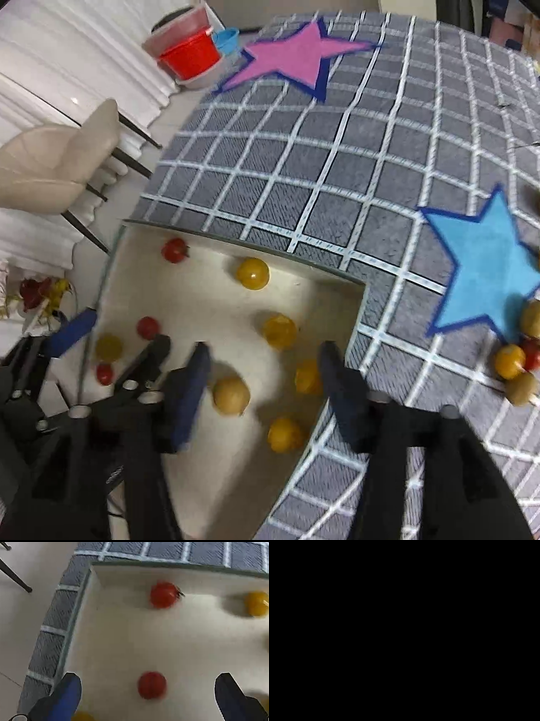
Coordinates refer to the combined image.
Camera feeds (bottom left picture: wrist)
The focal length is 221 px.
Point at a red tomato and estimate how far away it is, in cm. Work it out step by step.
Position in the image: (151, 685)
Endpoints: (137, 685), (166, 685)
Size in the image = 166 - 137 = 29 px
True size ≈ 2.0 cm
Distance = focal length · true size / size in the image = 221 · 2.0 / 29 = 15.2 cm
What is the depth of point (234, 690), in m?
0.089
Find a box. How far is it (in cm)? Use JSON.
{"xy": [88, 602], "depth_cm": 16.9}
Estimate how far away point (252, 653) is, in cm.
15.5
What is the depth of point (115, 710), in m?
0.150
